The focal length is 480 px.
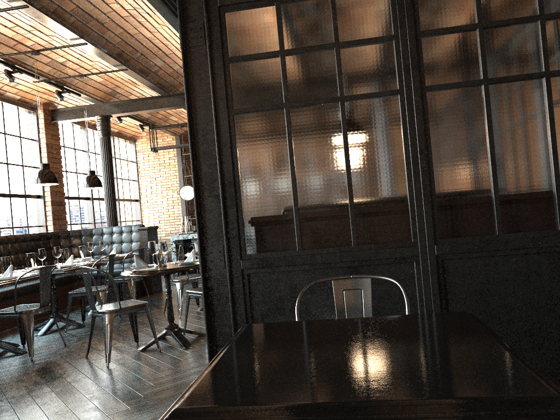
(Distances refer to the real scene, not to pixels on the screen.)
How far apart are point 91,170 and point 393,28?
554 centimetres

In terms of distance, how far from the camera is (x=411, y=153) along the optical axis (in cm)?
264

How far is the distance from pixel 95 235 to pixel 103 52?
3371mm

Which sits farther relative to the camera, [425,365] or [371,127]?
[371,127]

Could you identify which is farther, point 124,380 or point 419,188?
point 124,380

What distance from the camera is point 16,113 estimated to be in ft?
27.8

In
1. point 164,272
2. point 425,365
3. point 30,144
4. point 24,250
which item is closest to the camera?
point 425,365

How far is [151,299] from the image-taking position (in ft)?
25.0

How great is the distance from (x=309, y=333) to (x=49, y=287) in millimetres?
4059

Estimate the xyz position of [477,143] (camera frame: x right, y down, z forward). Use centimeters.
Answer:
(106, -36, 261)

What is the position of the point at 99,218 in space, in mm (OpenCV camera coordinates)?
(-4076, 192, 10969)

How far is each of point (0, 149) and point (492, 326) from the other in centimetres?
803

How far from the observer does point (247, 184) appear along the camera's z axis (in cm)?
279

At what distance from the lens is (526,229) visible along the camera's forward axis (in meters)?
2.58

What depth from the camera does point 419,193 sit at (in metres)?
2.63

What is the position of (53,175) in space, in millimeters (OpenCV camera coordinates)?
(-2785, -427, 5958)

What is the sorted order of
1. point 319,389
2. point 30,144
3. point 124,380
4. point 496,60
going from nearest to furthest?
1. point 319,389
2. point 496,60
3. point 124,380
4. point 30,144

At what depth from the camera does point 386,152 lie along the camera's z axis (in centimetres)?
268

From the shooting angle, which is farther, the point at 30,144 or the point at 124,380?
the point at 30,144

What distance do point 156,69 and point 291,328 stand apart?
6.83 meters

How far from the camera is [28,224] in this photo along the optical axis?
27.9ft

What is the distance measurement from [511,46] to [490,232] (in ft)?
3.28

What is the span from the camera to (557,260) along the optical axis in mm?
2558
